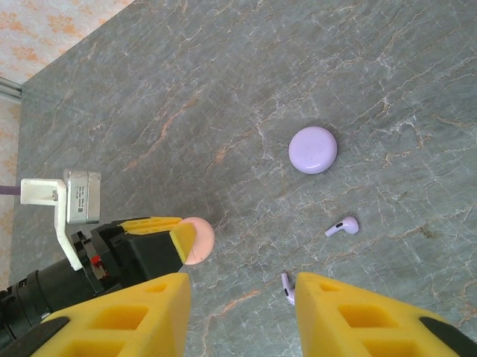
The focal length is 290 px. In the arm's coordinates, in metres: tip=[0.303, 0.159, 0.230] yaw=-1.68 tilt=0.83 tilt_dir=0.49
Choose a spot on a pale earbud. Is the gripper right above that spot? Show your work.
Pale earbud: at (350, 224)
Going straight down, the gripper lands at: (361, 252)
Offset right in the picture: about -0.006 m
Offset up in the picture: about 0.026 m
Picture right, in the arm's axes = (cos(yaw), sin(yaw)) = (cos(-1.68), sin(-1.68)) = (-0.109, -0.994)
Picture up, in the arm's axes = (-sin(yaw), cos(yaw)) = (0.994, -0.109)
Move = offset right * picture right + offset up * picture up = -0.006 * (-0.109, -0.994) + 0.026 * (0.994, -0.109) = (0.026, 0.003) m
Goal = tip + move = (0.303, 0.159) + (0.026, 0.003) = (0.329, 0.162) m
Distance to move = sqrt(0.026^2 + 0.003^2) = 0.026 m
Lined up (within 0.02 m)? 0.026 >= 0.02, so no
